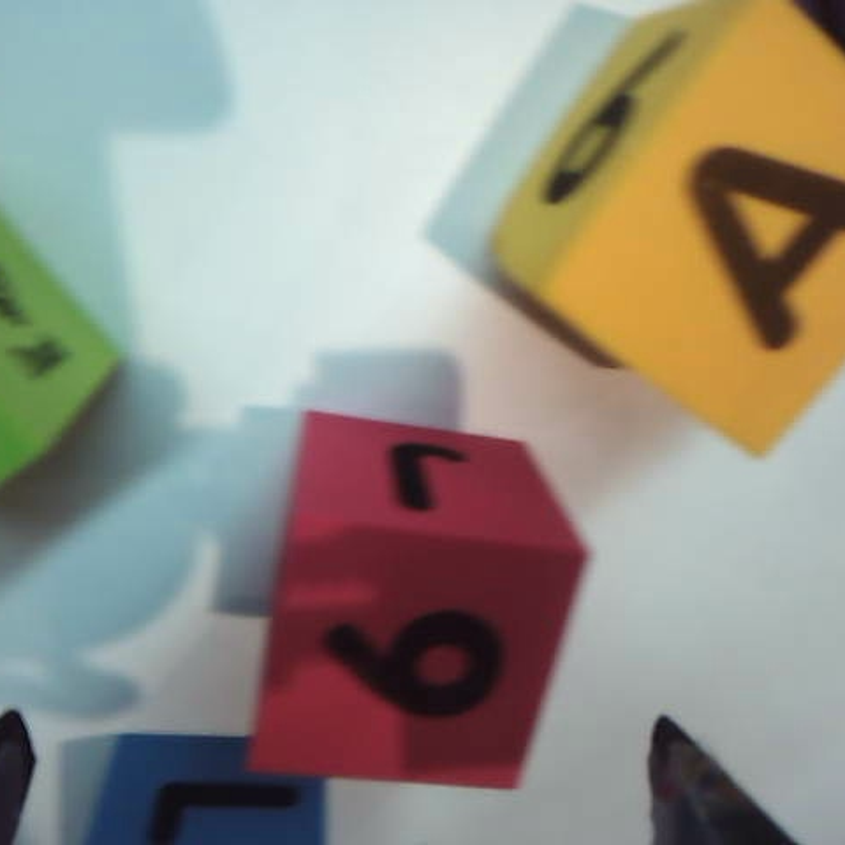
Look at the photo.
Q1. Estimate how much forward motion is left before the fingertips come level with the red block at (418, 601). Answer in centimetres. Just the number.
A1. 3.2

